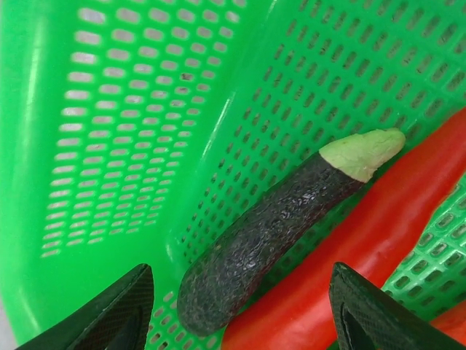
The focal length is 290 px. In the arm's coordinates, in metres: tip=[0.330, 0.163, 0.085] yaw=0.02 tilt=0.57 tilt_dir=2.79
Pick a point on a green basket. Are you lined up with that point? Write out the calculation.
Green basket: at (154, 114)
Where the gripper would land: (291, 229)
Error right in the picture ≈ -0.064 m
Error up in the picture ≈ 0.051 m
Picture right, in the arm's axes = (cos(yaw), sin(yaw)) = (cos(0.02), sin(0.02)) = (1.000, 0.020)
Picture up, in the arm's axes = (-sin(yaw), cos(yaw)) = (-0.020, 1.000)
Move = error right * picture right + error up * picture up = -0.064 * (1.000, 0.020) + 0.051 * (-0.020, 1.000) = (-0.065, 0.050) m
New position = tip + move = (0.330, 0.163) + (-0.065, 0.050) = (0.265, 0.213) m
Length of the move = sqrt((-0.065)^2 + 0.050^2) = 0.082 m
Lined up (within 0.02 m)? 0.082 >= 0.02, so no
